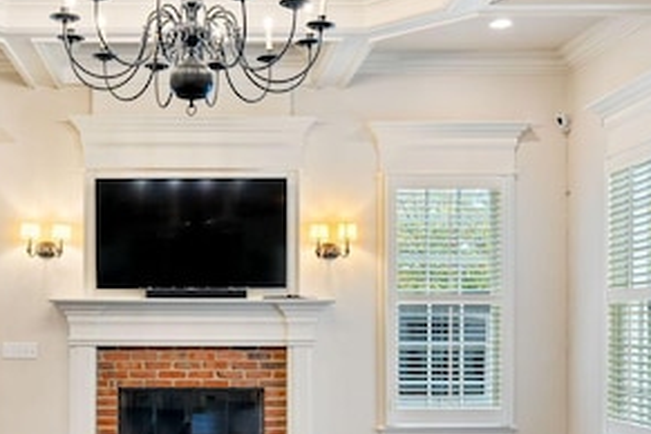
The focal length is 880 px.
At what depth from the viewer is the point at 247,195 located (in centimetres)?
625

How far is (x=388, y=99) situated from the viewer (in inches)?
257

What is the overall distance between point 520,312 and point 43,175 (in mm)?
3529

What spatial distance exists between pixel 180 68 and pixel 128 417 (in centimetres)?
327

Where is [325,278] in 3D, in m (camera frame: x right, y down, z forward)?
(-0.01, 0.44, 6.33)

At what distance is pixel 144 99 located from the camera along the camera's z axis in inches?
243

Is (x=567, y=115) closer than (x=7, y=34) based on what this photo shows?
No

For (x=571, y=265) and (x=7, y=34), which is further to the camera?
(x=571, y=265)

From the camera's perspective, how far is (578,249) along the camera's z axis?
6.44 m

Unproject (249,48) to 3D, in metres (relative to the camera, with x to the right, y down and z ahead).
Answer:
(-0.50, -1.09, 5.74)

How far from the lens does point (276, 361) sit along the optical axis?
20.2ft

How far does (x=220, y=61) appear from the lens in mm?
3810

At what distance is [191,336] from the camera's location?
238 inches

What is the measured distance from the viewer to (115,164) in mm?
6121

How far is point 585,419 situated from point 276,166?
8.94 feet

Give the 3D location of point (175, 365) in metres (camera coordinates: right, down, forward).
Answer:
(-1.05, 1.04, 6.05)

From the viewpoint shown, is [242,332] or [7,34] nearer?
[7,34]

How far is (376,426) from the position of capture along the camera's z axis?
627 centimetres

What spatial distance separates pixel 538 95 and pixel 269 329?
2568mm

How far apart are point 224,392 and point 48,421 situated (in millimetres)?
1269

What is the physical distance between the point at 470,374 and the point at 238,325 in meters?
1.70
